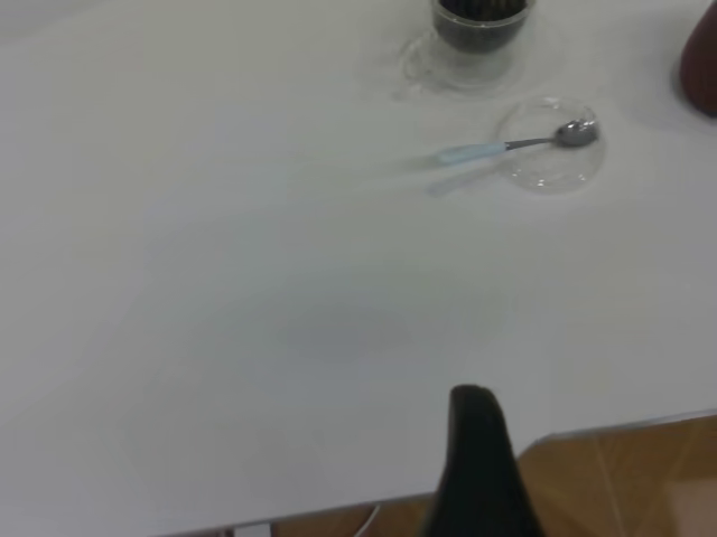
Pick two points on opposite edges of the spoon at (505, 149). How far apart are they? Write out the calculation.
Real size: about 12.9 cm
Edges: (442, 164), (597, 129)
Apparent size = sqrt((597 - 442)^2 + (164 - 129)^2) = 159 px
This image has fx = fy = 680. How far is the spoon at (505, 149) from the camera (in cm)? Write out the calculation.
Distance from the camera = focal length * real size / apparent size = 680 * 12.9 / 159 = 55.2 cm
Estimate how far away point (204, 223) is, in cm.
53.9
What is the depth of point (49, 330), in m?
0.503
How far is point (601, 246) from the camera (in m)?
0.523
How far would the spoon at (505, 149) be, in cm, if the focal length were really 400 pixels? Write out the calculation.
Distance from the camera = focal length * real size / apparent size = 400 * 12.9 / 159 = 32.5 cm
